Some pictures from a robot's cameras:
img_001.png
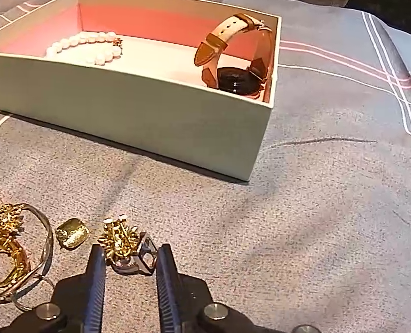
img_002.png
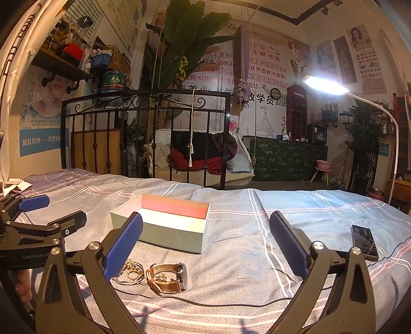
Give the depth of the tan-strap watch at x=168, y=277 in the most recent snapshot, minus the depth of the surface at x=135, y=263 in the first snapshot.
2.8 inches

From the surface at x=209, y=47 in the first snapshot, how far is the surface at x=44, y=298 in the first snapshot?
6.7 inches

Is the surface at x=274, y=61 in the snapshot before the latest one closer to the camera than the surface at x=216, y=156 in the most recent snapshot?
yes

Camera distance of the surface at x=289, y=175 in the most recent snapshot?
98.3 inches

